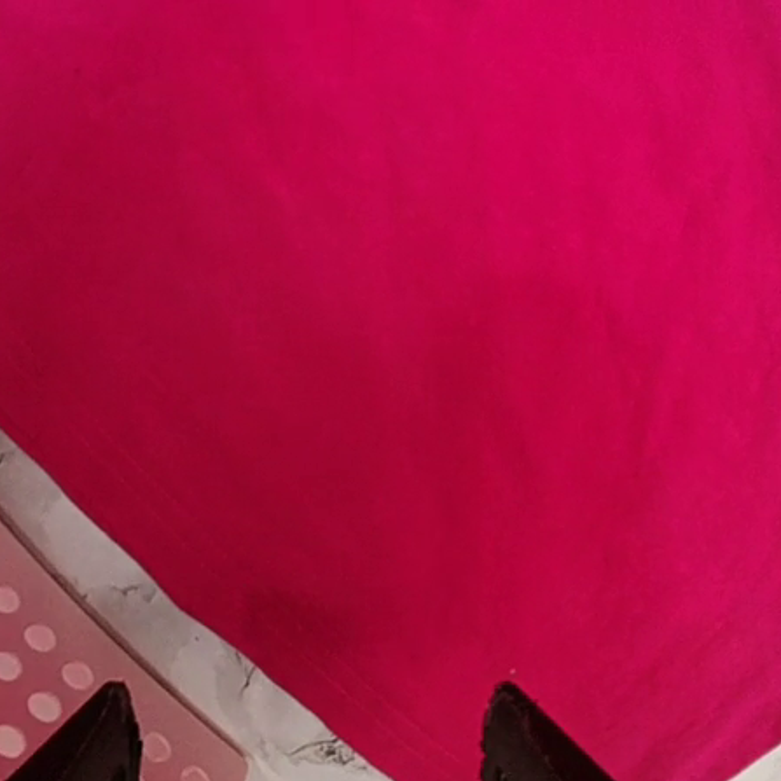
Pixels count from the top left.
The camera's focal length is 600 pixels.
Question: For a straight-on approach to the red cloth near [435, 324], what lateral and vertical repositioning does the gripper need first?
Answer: Adjust 0.026 m to the right and 0.052 m up.

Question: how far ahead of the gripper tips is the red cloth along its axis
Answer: About 0.056 m, forward only.

